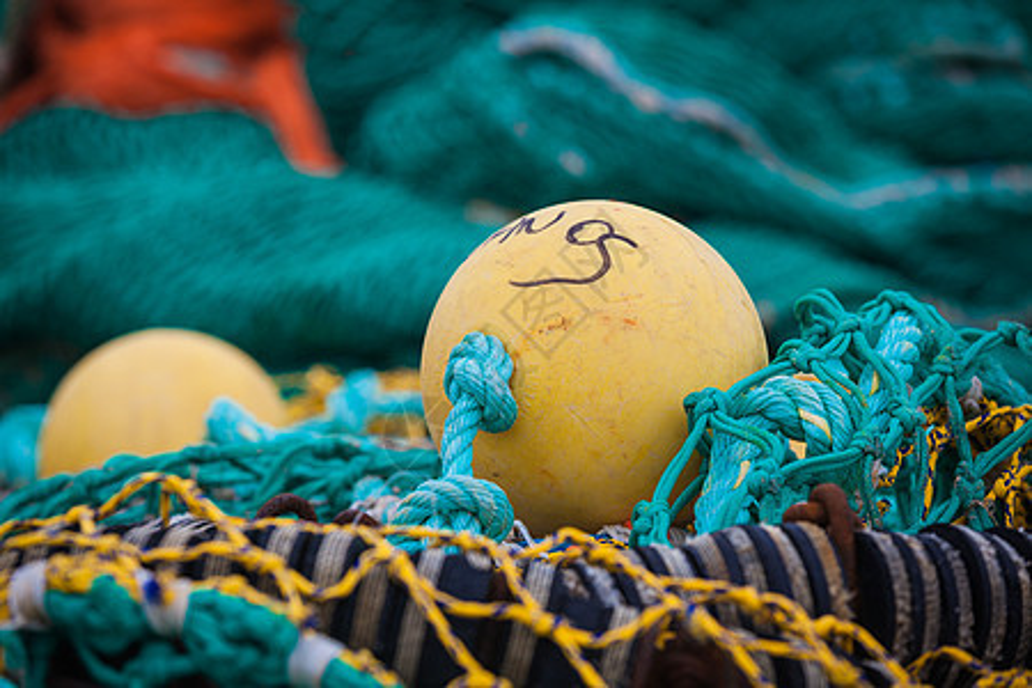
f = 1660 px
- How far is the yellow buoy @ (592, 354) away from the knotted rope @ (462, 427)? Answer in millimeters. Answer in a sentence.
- They're about 89 millimeters apart.
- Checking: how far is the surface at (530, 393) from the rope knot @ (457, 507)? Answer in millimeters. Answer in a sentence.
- The distance is about 103 millimeters.
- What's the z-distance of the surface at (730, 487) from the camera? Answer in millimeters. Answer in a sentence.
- I'd estimate 915 millimeters.
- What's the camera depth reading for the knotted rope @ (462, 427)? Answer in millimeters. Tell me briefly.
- Depth: 951 millimeters.
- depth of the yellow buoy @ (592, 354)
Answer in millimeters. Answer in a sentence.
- It's about 971 millimeters away.
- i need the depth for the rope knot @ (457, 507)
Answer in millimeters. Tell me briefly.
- About 903 millimeters from the camera.
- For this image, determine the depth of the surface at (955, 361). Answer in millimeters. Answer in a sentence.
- The depth is 985 millimeters.
